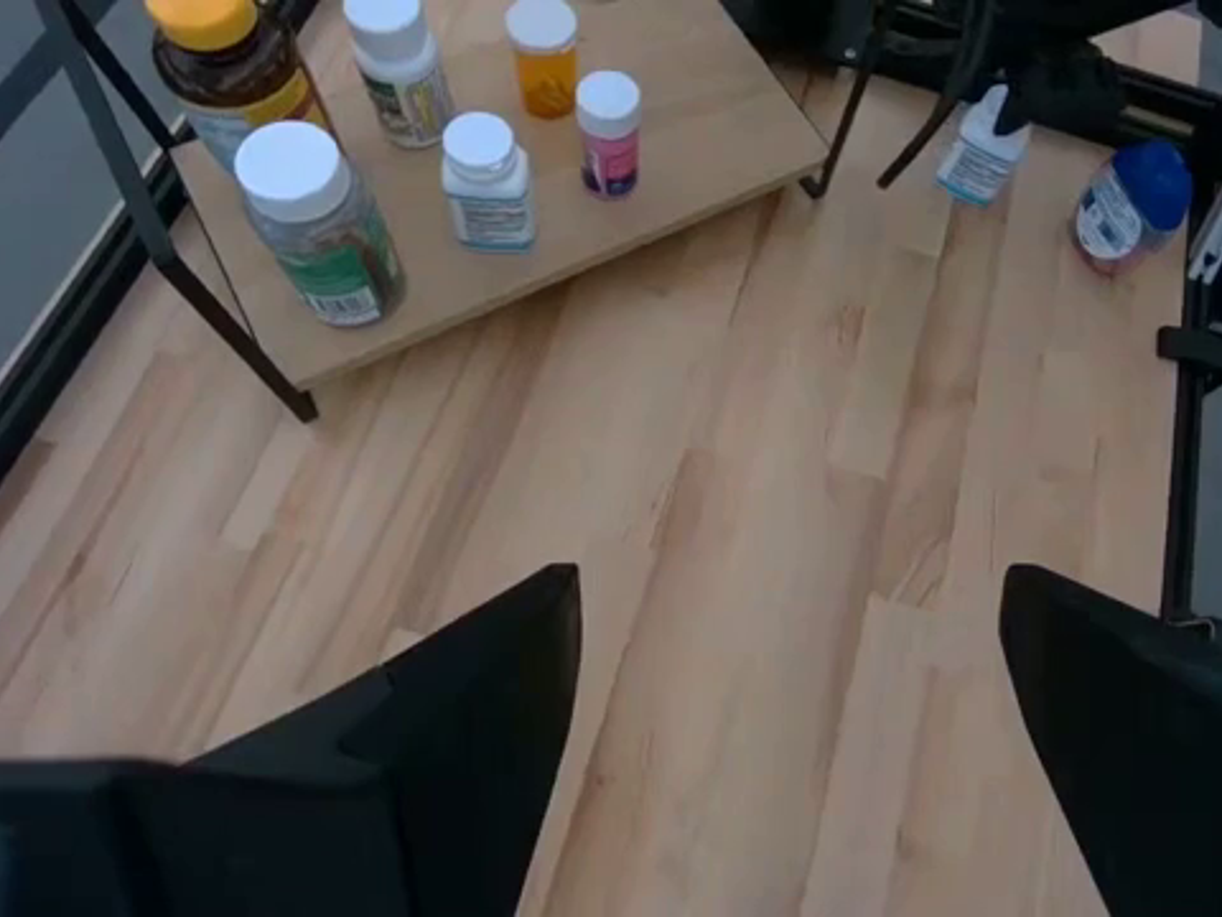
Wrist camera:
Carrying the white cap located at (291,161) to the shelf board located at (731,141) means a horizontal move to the right in the frame.
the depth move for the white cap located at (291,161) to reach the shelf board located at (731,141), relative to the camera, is farther
